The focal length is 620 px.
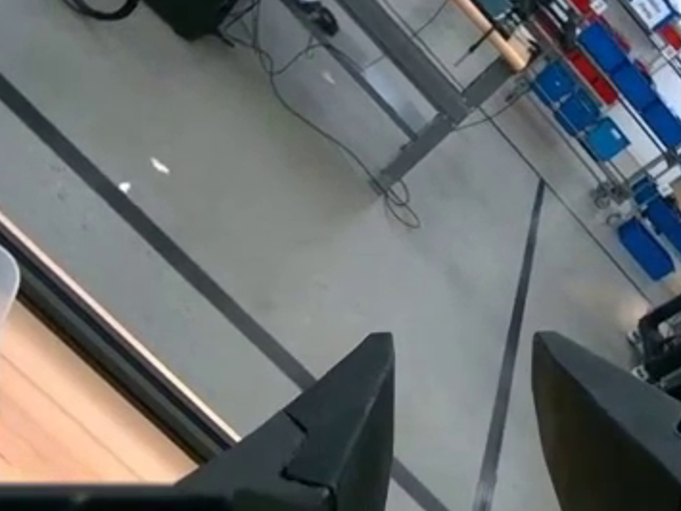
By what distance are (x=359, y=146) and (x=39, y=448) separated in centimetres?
259.6

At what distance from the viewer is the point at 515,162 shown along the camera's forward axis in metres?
4.503

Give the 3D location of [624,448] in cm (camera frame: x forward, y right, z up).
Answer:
(7.1, 3.4, -2.3)

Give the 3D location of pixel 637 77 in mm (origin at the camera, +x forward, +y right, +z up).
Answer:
(4147, 2095, 1252)

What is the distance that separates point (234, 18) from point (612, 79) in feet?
9.446

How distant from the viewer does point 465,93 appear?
8.260 ft

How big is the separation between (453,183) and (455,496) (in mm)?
1914

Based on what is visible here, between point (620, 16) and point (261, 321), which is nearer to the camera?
point (261, 321)

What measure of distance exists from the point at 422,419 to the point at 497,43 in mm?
1414

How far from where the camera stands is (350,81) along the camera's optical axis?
10.080ft

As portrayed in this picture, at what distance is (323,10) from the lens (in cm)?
265.3

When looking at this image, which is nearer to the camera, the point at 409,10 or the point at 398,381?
the point at 398,381

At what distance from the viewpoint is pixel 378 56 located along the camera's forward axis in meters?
2.744

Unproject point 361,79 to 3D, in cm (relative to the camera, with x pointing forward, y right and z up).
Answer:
(274.1, 9.9, 77.3)

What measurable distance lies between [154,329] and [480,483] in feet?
3.869

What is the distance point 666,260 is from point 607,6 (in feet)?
6.465

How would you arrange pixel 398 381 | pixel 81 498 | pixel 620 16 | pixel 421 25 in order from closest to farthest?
1. pixel 81 498
2. pixel 398 381
3. pixel 421 25
4. pixel 620 16

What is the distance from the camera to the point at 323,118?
2.808m

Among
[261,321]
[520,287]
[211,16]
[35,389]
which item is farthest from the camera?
[520,287]

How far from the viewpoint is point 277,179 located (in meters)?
2.294

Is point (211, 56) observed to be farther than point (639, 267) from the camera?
No

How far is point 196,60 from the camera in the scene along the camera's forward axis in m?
2.395

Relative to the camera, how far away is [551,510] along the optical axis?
87.77 inches
